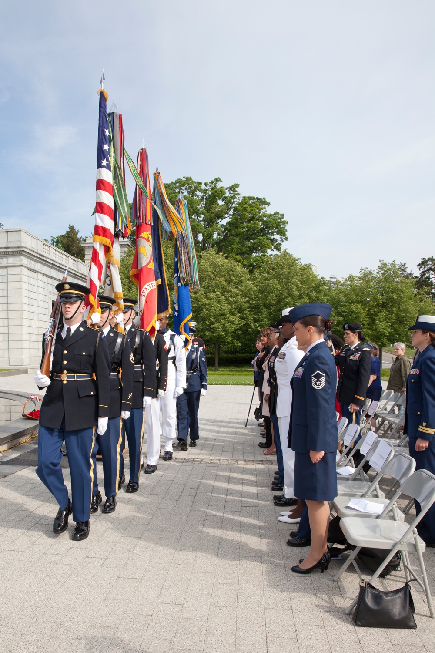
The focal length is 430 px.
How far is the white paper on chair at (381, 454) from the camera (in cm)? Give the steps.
Edges: (387, 443), (373, 468)
Real size ≈ 25.4 cm
Size in pixels = √((387 - 373)² + (468 - 443)²) = 29 px
Distance from the camera = focal length × real size / size in pixels = 430 × 25.4 / 29 = 376.6 cm
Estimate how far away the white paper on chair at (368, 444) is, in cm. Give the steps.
Edges: (374, 432), (360, 453)
Real size ≈ 26.0 cm
Size in pixels = √((374 - 360)² + (453 - 432)²) = 25 px
Distance from the camera = focal length × real size / size in pixels = 430 × 26.0 / 25 = 447.2 cm
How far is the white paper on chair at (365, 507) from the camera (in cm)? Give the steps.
Edges: (349, 501), (382, 510)
Real size ≈ 27.7 cm
Size in pixels = √((382 - 349)² + (510 - 501)²) = 34 px
Distance from the camera = focal length × real size / size in pixels = 430 × 27.7 / 34 = 350.3 cm
